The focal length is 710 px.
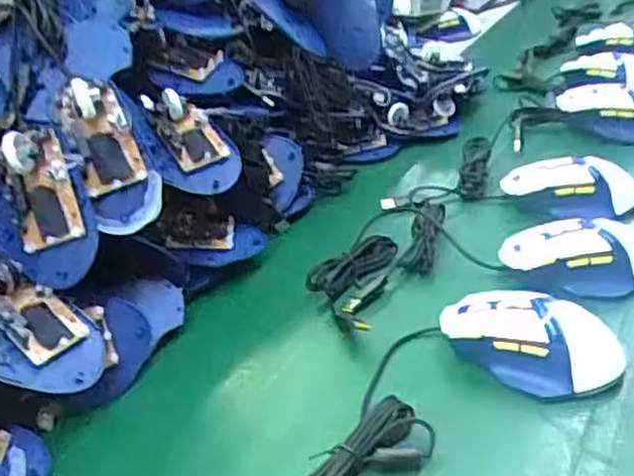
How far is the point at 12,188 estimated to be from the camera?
1.573 feet

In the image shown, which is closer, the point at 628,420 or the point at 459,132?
the point at 628,420

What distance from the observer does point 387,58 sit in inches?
33.31

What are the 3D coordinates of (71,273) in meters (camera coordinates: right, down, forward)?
(-0.167, 0.024, 0.483)

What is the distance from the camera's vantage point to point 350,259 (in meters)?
0.606

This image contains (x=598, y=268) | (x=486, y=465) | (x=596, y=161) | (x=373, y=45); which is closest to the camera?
(x=486, y=465)

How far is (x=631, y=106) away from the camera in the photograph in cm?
78.6

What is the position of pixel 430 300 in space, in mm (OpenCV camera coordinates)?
(92, 50, 577)

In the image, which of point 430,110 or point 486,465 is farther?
point 430,110

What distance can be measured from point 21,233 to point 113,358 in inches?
4.25

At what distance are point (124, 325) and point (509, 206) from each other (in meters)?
0.372

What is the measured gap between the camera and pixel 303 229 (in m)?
0.691

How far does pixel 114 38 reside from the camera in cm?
52.1

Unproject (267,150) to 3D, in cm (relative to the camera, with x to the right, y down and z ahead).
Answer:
(-4.7, -8.2, 67.4)

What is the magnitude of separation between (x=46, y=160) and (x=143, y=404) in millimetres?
180

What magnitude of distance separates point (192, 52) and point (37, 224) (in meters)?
0.249

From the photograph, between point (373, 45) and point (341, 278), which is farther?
point (373, 45)

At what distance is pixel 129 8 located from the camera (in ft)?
2.019

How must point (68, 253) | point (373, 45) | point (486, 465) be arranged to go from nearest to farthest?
point (486, 465), point (68, 253), point (373, 45)

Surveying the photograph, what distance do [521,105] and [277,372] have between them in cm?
48.9

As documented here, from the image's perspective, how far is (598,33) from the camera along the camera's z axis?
1023 millimetres

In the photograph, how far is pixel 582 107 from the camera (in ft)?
2.655

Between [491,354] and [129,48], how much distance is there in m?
0.336
